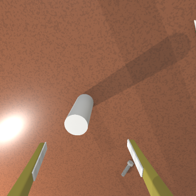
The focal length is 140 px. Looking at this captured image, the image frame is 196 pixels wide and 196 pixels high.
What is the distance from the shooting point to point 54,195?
396 mm

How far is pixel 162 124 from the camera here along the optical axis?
0.947 feet

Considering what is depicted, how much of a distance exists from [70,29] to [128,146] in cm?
20.7

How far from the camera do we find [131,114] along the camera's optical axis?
0.934 ft

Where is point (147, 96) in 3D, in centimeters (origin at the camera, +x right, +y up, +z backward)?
(9.2, 0.3, -26.9)

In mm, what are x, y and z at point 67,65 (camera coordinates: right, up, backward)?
(-58, 62, -257)

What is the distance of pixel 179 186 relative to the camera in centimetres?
34.6

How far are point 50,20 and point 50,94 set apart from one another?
136 millimetres

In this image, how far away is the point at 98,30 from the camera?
0.764 ft

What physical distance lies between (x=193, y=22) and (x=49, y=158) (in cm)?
40.0

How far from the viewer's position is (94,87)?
269 millimetres

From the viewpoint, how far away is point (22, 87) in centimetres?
27.9

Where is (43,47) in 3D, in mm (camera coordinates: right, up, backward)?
(-101, 93, -247)

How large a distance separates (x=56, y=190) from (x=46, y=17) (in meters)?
0.431

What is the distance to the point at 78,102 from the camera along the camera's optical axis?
0.238 m

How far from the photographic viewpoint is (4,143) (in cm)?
33.8

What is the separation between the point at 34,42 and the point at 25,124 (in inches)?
7.27
